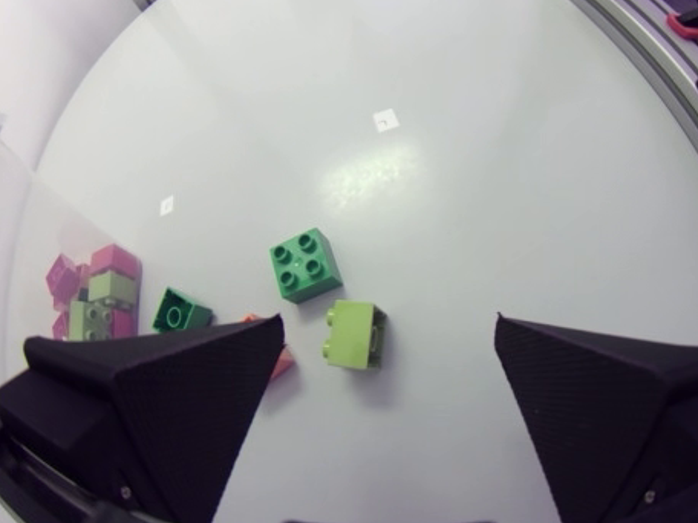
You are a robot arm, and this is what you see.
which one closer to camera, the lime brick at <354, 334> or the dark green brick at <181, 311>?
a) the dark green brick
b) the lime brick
b) the lime brick

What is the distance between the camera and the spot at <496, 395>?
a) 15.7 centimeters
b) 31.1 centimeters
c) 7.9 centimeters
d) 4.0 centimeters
a) 15.7 centimeters

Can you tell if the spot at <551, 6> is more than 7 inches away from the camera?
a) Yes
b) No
a) Yes

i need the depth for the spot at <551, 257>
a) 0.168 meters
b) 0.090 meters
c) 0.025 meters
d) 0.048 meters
a) 0.168 meters

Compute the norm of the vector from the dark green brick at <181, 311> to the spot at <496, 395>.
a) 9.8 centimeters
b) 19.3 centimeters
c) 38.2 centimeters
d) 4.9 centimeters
b) 19.3 centimeters

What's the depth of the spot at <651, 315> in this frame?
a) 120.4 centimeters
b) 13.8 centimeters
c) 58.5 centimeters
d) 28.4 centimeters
b) 13.8 centimeters

